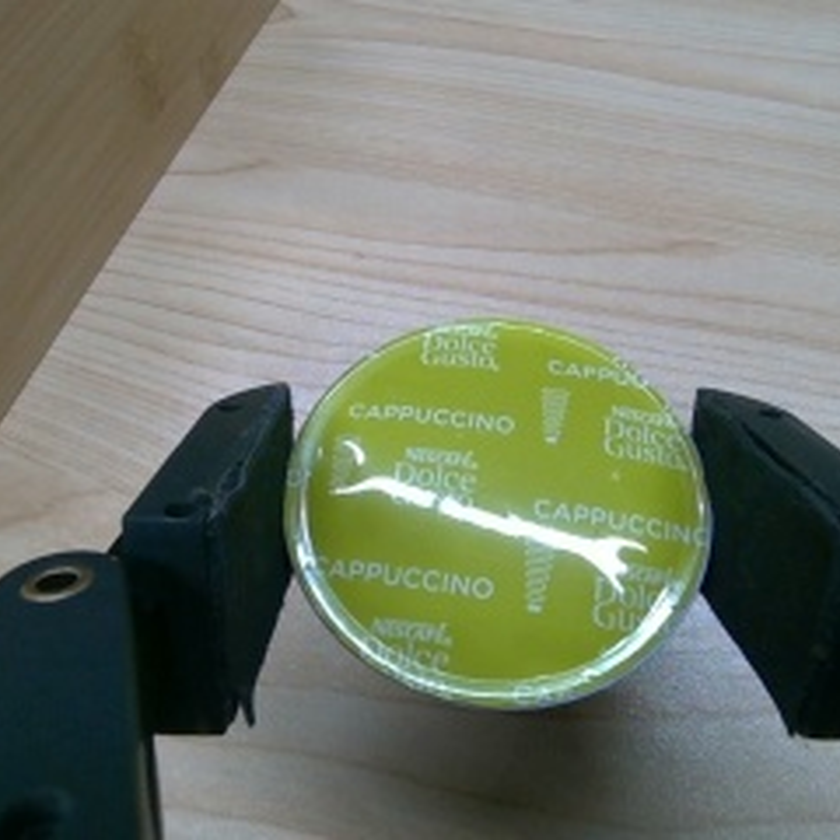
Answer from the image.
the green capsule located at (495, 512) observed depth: 3 inches
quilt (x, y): No quilt in view
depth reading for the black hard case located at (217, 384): Not in view
